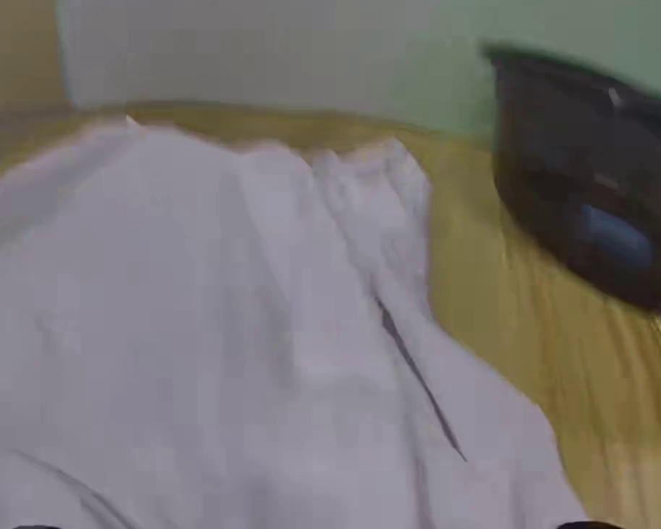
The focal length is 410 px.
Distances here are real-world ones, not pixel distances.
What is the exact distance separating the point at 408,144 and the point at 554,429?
16.33 inches

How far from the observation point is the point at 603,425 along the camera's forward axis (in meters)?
0.19

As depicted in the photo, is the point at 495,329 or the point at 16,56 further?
the point at 16,56

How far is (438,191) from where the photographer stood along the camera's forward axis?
407mm

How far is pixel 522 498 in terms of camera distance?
6.21 inches

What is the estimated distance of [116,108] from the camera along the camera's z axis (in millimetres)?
691

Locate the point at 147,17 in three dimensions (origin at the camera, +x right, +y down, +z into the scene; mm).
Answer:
(-299, -433, 588)

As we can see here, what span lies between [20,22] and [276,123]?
0.68 m

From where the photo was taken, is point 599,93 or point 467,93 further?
point 467,93

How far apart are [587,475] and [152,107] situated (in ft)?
2.58

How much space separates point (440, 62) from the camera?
526 millimetres

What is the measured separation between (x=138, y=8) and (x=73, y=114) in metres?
0.26

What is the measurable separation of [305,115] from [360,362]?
1.599ft

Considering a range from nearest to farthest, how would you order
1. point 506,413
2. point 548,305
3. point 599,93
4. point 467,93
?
point 506,413 → point 599,93 → point 548,305 → point 467,93

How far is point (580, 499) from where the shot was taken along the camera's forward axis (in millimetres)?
152

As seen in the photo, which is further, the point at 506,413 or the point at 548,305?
the point at 548,305

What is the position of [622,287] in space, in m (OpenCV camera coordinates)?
(0.233, 0.009, 0.278)

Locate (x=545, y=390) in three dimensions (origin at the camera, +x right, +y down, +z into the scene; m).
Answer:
(0.125, 0.068, 0.209)

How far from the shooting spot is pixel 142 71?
0.65m

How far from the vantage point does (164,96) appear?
2.183 feet

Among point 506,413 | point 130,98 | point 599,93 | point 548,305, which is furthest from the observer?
point 130,98

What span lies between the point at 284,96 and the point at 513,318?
1.653 ft

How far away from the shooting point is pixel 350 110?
601mm
